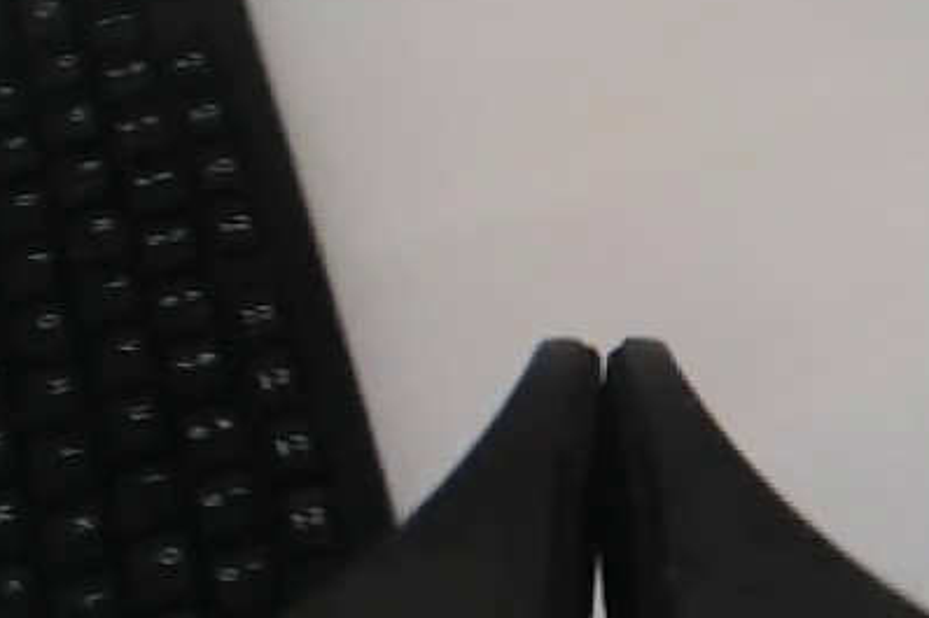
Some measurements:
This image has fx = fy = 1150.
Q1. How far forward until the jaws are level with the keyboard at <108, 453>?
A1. approx. 16.1 cm

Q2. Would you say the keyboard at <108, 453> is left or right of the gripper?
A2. left

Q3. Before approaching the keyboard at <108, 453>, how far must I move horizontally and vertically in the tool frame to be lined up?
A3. left 12.6 cm, down 10.6 cm

